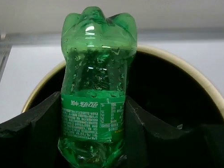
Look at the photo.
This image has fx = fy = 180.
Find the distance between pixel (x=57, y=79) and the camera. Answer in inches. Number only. 8.4
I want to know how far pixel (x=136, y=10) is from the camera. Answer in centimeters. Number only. 50.4
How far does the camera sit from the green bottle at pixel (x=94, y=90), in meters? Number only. 0.124
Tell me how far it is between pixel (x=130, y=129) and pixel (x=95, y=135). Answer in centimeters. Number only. 4.9
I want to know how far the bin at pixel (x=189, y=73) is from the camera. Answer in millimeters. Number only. 210
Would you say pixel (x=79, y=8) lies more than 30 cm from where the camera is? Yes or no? yes
